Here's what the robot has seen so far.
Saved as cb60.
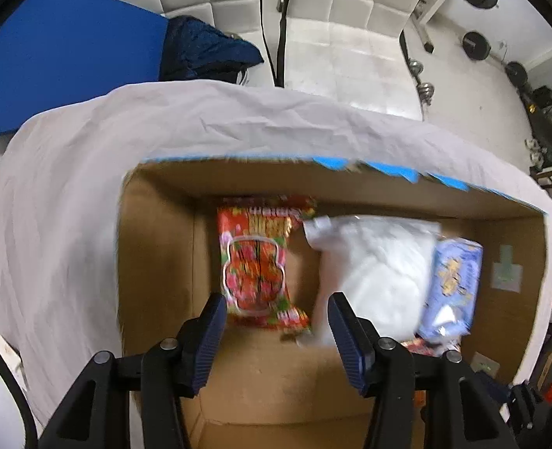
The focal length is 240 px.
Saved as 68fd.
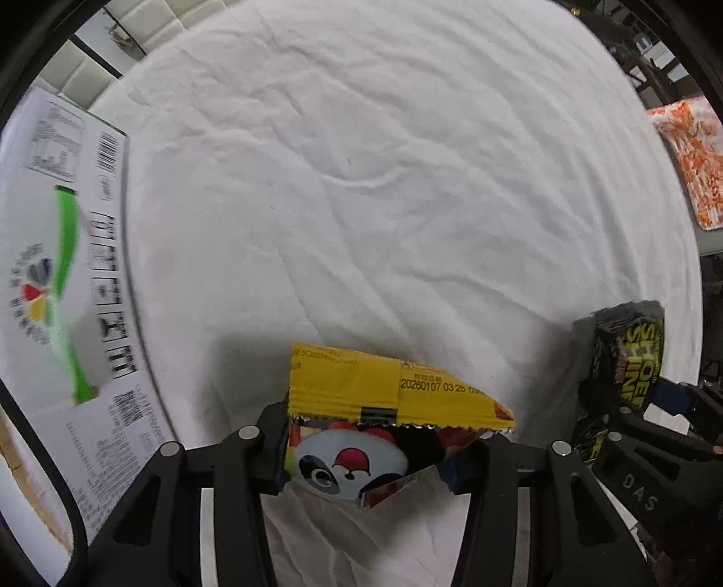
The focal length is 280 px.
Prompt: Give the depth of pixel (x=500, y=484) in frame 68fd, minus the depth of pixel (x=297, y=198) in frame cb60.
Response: -11cm

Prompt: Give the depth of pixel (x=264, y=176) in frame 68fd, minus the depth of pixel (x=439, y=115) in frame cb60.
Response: -90cm

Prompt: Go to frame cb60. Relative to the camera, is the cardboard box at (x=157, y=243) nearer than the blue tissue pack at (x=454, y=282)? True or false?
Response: true

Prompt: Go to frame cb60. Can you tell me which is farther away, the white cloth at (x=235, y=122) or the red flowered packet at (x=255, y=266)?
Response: the white cloth

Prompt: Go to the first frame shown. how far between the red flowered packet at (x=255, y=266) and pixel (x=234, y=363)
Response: about 11cm

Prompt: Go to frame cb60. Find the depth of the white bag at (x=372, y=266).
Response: about 15cm

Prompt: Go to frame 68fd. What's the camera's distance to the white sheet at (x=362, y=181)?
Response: about 12cm

